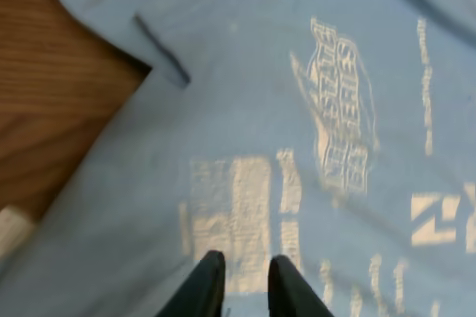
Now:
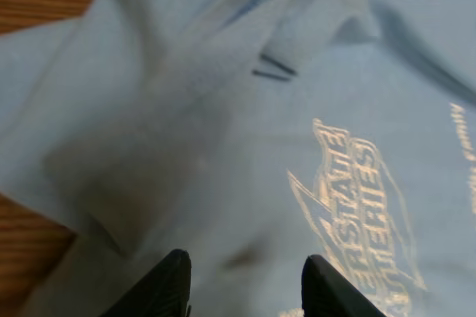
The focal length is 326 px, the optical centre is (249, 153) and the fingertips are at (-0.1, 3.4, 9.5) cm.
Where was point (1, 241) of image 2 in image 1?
[89, 82]
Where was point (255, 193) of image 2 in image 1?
[265, 67]
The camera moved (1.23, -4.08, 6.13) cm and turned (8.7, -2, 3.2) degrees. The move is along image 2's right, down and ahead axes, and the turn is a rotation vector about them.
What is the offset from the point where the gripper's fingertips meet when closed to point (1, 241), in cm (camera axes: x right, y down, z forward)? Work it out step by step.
Match in image 1: (89, 82)
Lens distortion: small
Without the rotation = (89, 82) rotated by (-8.7, 2, -3.2) degrees = (104, 142)
Disparity in x = 104 - 1 = 103 px
Pixels from centre = 104 - 249 = -145 px
Depth = (focal length · move right - pixels from centre · move ahead) / disparity = (326 · 1.23 - (-145) · 6.13) / 103 = (400.98 - (-888.85)) / 103 = 1289.83 / 103 = 12.5 cm
Right of the camera = (x - centre x) · depth / focal length = (1 - 249) · 12.5 / 326 = -9.5 cm
Down from the camera = (y - centre y) · depth / focal length = (241 - 153) · 12.5 / 326 = 3.4 cm
Offset = (right, down, depth) - fingertips = (-9.5, 3.4, 12.5) - (-0.1, 3.4, 9.5) = (-9.4, 0.0, 3.0) cm
Would the fingertips close on that exact spot? no
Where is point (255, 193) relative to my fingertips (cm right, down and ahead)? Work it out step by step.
Match in image 1: (265, 67)
Lens distortion: small
Without the rotation = (265, 67) rotated by (-8.7, 2, -3.2) degrees = (272, 117)
Disparity in y = 117 - 193 = -76 px
Pixels from centre = 117 - 153 = -36 px
Depth = (focal length · move down - pixels from centre · move ahead) / disparity = (326 · (-4.08) - (-36) · 6.13) / (-76) = (-1330.08 - (-220.68)) / (-76) = -1109.4 / (-76) = 14.6 cm
Right of the camera = (x - centre x) · depth / focal length = (255 - 249) · 14.6 / 326 = 0.3 cm
Down from the camera = (y - centre y) · depth / focal length = (193 - 153) · 14.6 / 326 = 1.8 cm
Offset = (right, down, depth) - fingertips = (0.3, 1.8, 14.6) - (-0.1, 3.4, 9.5) = (0.4, -1.6, 5.1) cm
Would the fingertips close on that exact spot? no
